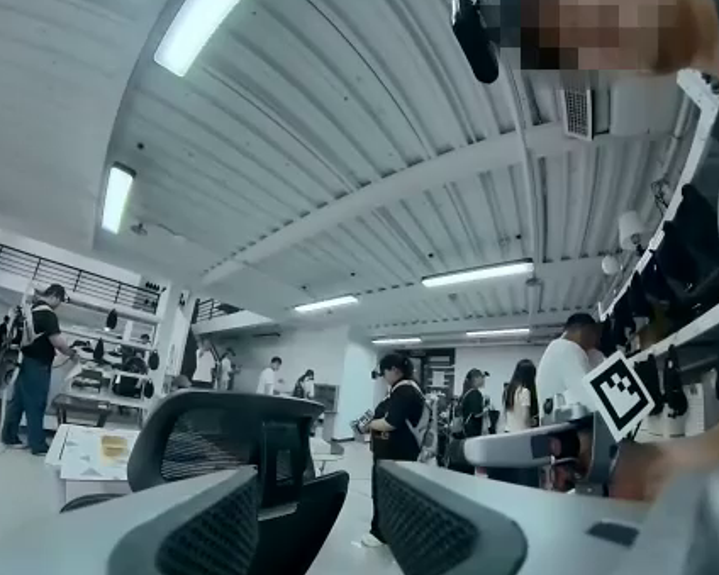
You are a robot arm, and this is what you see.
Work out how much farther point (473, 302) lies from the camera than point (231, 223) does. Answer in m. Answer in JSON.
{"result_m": 1.55}
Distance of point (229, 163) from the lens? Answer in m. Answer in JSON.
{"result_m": 1.96}
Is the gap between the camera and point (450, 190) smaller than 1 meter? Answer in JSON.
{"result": false}
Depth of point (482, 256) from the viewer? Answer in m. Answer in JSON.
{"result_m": 3.06}
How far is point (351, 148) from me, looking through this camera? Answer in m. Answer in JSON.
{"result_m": 1.89}
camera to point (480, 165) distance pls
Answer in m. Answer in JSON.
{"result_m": 1.78}
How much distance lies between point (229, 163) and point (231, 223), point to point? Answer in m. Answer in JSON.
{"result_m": 0.91}
